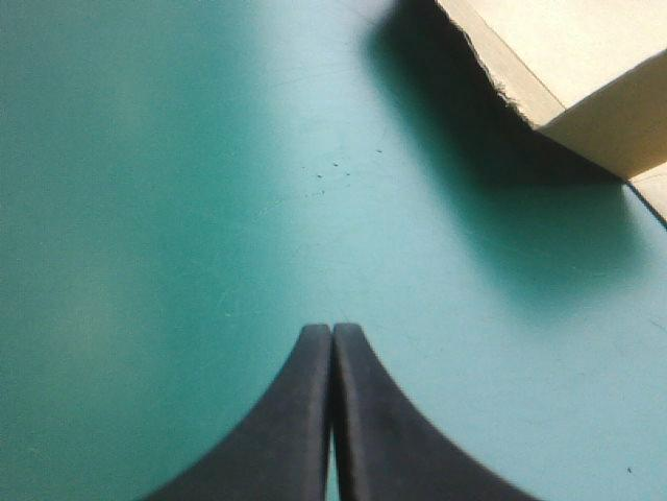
1. Should the TCP slide left or right to align with the box at x=584, y=73?
right
2. Going by the picture from the wrist, should the gripper shift up or shift down to point at the box at x=584, y=73?
up
3. How far should I advance the hand so its fingertips are level with the box at x=584, y=73?
0.250 m
